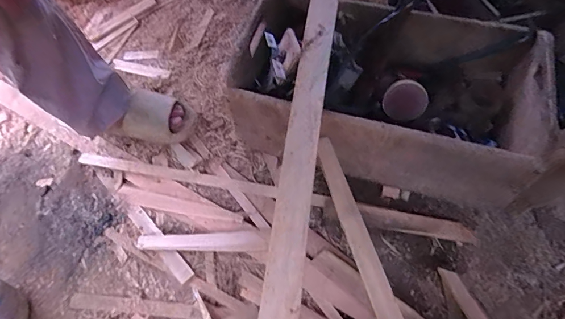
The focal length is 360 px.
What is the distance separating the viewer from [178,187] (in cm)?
83.7

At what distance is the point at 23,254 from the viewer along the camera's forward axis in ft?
2.643

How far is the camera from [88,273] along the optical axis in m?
0.750

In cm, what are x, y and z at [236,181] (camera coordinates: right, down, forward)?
(-10.9, 5.2, 84.4)

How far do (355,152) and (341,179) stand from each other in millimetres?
83

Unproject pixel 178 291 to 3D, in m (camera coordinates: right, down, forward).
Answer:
(-0.214, 0.269, 0.727)

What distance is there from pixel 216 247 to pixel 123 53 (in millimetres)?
654

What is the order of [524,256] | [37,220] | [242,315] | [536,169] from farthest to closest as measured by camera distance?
[37,220] > [524,256] > [242,315] > [536,169]

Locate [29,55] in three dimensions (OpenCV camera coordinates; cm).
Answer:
(-42.7, -17.5, 60.0)

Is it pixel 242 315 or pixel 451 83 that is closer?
pixel 242 315

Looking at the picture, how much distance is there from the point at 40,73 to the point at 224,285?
525 millimetres

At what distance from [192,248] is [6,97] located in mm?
776

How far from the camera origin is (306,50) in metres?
0.672

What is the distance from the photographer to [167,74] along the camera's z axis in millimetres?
997

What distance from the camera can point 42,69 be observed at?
2.086 feet

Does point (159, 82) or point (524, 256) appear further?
point (159, 82)

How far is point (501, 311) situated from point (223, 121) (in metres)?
0.745

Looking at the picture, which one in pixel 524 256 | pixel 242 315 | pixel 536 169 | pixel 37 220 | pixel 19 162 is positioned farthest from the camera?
pixel 19 162

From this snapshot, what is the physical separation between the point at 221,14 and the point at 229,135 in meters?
0.408

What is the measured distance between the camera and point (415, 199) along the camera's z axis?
2.697ft

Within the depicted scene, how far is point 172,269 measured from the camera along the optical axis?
748 mm

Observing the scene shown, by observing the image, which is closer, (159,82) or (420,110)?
(420,110)

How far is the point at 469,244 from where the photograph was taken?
75.9 centimetres
